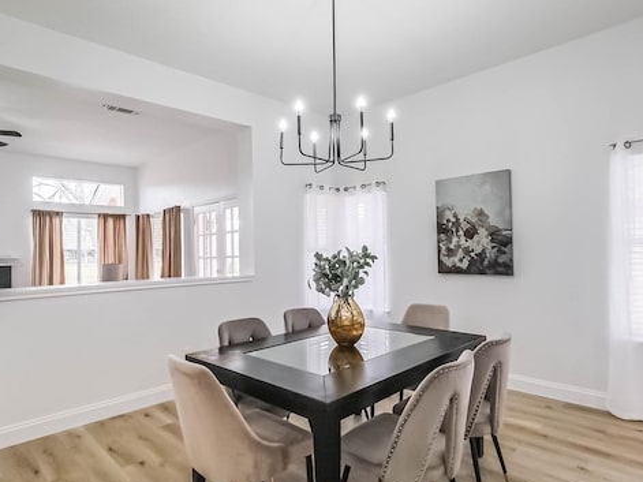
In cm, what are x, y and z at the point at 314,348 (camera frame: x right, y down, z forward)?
(-4, 63, 235)

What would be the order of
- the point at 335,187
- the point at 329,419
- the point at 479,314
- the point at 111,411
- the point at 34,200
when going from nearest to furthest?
the point at 329,419
the point at 111,411
the point at 479,314
the point at 335,187
the point at 34,200

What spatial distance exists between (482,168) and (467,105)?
645 millimetres

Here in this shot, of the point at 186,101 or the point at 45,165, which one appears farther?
the point at 45,165

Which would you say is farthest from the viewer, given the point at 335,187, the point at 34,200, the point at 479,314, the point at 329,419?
the point at 34,200

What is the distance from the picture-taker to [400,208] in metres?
4.49

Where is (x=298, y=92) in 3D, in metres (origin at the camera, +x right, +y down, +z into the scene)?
(-0.25, -1.54, 4.22)

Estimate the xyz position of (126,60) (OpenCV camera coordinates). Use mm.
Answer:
(-1609, -1480, 3290)

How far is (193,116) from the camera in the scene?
12.5ft

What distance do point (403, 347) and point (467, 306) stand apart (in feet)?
6.18

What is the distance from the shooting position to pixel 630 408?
10.0 feet

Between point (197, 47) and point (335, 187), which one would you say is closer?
point (197, 47)

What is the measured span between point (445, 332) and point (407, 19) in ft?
7.28

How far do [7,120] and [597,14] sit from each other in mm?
6050

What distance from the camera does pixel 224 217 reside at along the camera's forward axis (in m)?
5.41

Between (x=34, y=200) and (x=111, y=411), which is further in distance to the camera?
(x=34, y=200)

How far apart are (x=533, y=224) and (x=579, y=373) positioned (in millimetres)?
1270

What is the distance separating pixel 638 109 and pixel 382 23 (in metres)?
2.00

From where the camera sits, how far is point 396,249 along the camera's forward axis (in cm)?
452

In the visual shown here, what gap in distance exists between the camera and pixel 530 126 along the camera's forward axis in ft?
11.9

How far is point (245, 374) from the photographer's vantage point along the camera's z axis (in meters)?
1.85

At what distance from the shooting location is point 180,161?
6.27 m

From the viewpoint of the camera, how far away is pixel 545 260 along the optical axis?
11.7 feet
